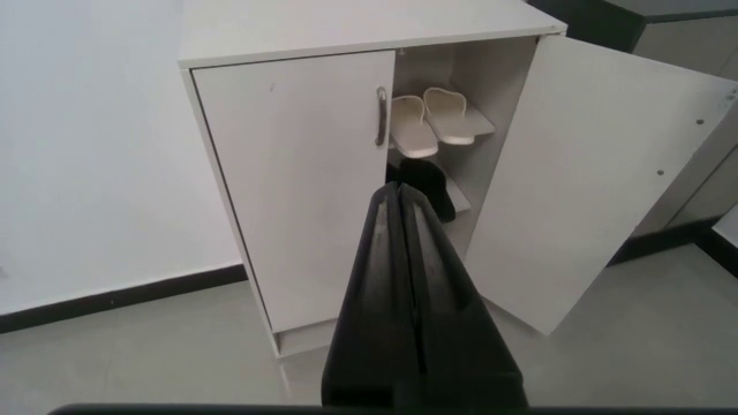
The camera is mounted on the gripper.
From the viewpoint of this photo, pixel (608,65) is 50 cm away.
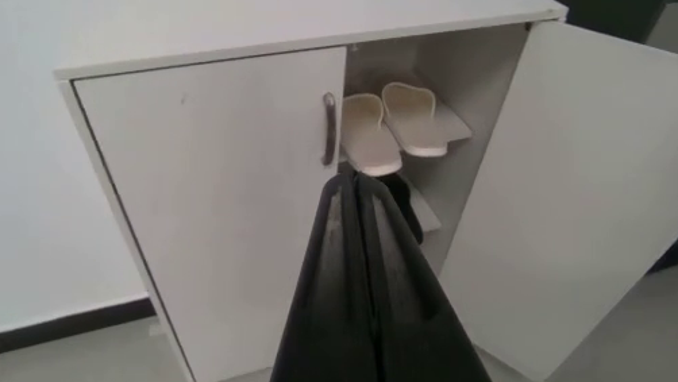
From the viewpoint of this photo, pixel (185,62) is 36 cm away.
